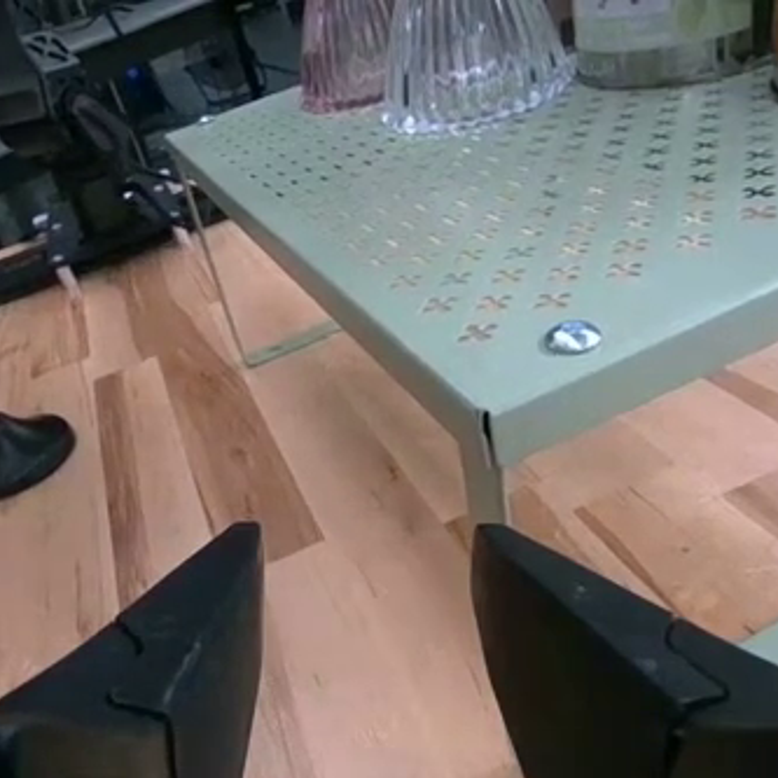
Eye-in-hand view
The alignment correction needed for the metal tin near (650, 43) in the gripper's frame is 0.091 metres right and 0.084 metres up.
